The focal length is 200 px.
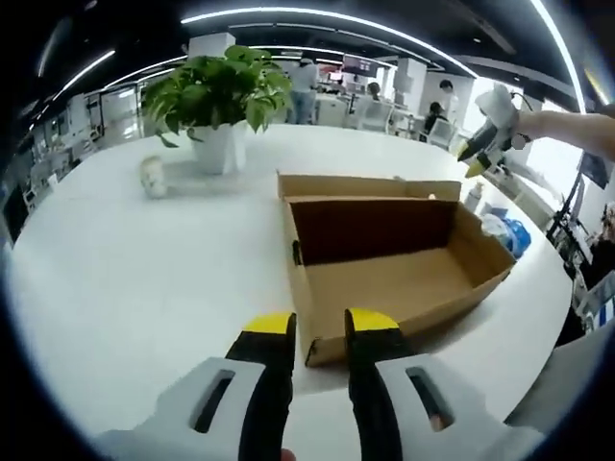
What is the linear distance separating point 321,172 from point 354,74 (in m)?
3.21

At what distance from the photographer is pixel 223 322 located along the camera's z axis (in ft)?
0.62

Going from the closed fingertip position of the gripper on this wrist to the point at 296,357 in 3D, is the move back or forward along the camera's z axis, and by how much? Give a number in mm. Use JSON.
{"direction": "forward", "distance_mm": 47}

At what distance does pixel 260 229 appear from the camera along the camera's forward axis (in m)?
0.32

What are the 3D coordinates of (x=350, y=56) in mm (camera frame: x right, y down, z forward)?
(548, -2682, 2444)

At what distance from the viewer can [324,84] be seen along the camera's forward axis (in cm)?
482.5

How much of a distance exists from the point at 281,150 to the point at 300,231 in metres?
0.44

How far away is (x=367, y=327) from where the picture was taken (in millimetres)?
88

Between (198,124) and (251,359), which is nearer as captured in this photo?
(251,359)

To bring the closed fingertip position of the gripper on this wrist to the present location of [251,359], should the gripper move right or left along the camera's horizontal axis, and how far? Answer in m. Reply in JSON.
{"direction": "left", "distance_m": 0.024}

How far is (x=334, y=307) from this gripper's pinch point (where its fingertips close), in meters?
0.11

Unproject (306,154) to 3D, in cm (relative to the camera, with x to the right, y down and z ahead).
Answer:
(-3.1, -20.7, 59.6)

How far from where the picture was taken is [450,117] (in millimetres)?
2674

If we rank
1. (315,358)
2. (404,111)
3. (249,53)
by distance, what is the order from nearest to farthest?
(315,358)
(249,53)
(404,111)

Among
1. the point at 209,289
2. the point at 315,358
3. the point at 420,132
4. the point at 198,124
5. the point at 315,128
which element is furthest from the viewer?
the point at 420,132

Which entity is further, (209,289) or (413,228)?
(413,228)

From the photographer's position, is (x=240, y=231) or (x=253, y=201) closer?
(x=240, y=231)

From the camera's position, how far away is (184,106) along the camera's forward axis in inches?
11.31

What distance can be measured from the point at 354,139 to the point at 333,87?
202.51 inches

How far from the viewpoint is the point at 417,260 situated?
0.29m

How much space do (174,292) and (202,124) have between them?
323 millimetres

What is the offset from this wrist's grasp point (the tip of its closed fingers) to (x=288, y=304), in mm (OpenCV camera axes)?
(-29, 45, 96)

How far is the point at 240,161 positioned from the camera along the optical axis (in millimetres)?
481

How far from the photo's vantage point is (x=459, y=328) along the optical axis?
0.644ft

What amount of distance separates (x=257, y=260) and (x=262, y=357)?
0.21 meters

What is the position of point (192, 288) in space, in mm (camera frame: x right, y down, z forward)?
(-156, 84, 213)

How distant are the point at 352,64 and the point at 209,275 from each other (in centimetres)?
356.2
